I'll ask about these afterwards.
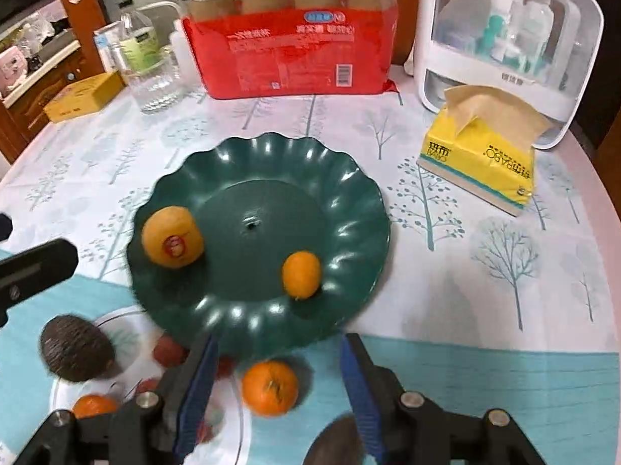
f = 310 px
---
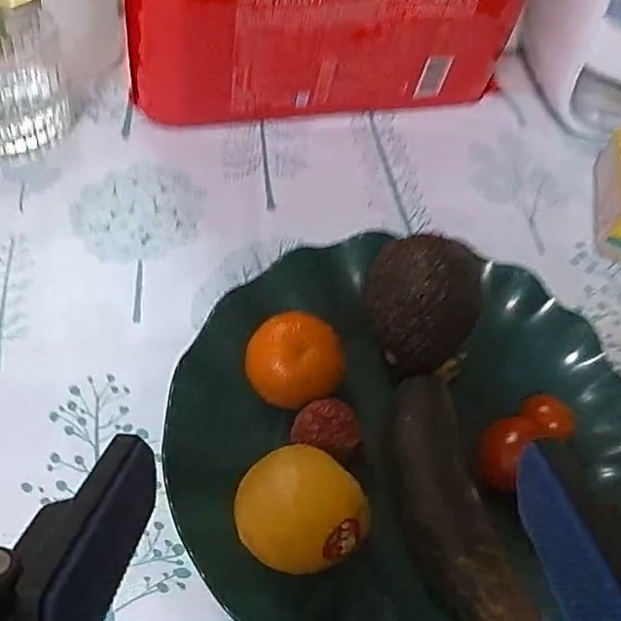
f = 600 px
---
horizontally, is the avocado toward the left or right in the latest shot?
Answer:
Right.
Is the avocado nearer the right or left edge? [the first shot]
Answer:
Left.
